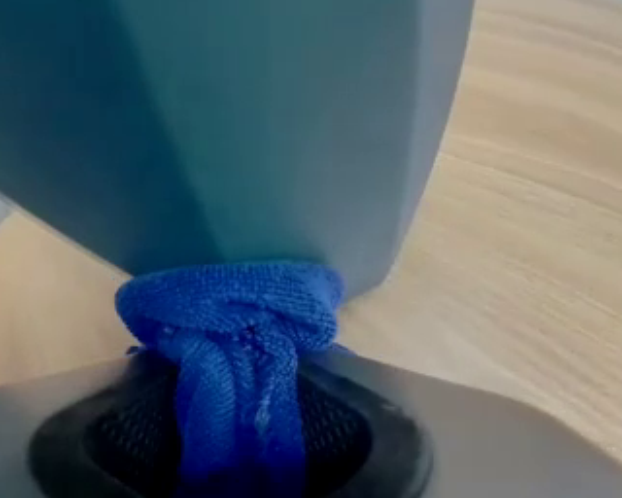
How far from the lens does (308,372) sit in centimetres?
8.7

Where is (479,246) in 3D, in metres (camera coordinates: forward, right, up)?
(0.153, 0.088, 0.000)

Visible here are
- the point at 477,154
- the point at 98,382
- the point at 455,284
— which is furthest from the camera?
the point at 477,154

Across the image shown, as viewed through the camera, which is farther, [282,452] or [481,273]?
[481,273]

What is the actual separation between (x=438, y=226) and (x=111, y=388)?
0.531 ft

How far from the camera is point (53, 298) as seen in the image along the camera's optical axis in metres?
0.179

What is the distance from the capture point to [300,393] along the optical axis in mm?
85

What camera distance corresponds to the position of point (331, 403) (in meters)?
0.079

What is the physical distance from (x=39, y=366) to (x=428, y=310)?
25.1 cm

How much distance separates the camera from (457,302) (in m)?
0.142

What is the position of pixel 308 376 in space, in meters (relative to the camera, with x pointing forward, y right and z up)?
(0.085, 0.000, -0.037)

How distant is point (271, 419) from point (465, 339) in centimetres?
9.9

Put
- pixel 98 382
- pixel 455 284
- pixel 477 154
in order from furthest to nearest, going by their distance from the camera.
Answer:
1. pixel 477 154
2. pixel 455 284
3. pixel 98 382

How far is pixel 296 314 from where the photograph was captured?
9.2 cm

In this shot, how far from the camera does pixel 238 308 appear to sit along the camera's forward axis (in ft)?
0.282

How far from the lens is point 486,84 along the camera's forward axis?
22.5cm

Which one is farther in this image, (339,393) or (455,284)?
(455,284)

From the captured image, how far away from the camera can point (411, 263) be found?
15.6 centimetres

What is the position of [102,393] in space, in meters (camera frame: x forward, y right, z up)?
(0.061, -0.051, -0.040)

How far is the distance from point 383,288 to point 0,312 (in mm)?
310

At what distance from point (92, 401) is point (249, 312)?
49 millimetres

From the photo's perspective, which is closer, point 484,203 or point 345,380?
point 345,380
